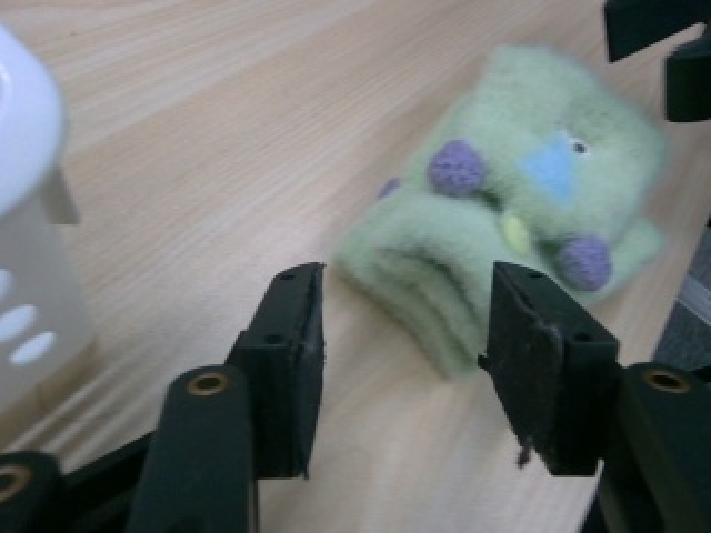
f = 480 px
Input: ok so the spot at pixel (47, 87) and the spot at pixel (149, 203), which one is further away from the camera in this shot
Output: the spot at pixel (149, 203)
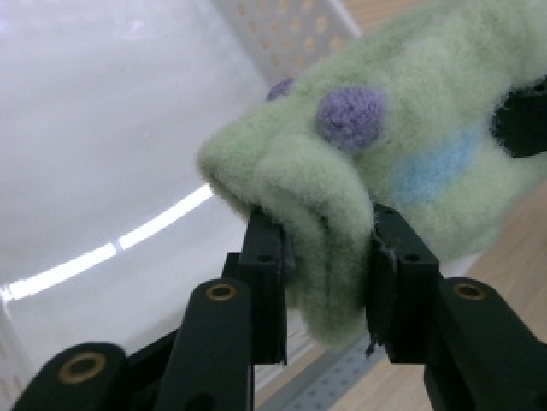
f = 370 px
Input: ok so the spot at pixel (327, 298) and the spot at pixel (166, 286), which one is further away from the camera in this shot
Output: the spot at pixel (166, 286)
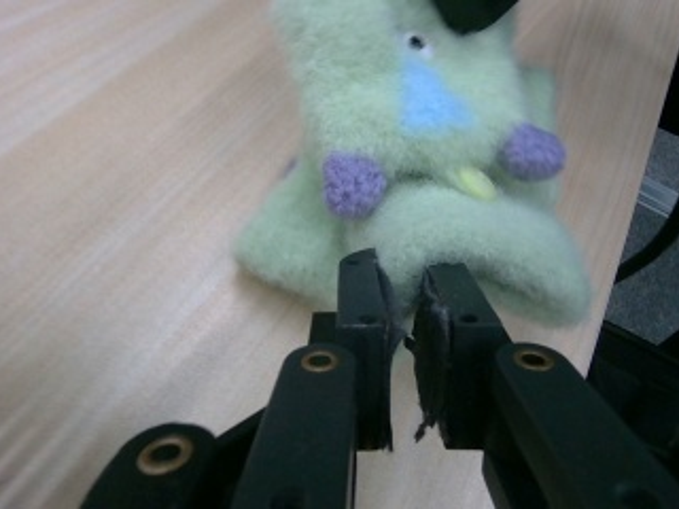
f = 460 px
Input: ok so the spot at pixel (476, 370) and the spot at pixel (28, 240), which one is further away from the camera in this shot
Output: the spot at pixel (28, 240)
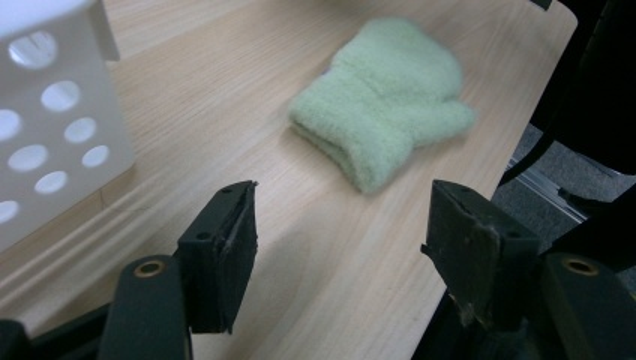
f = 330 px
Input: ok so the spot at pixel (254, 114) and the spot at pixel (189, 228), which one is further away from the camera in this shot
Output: the spot at pixel (254, 114)
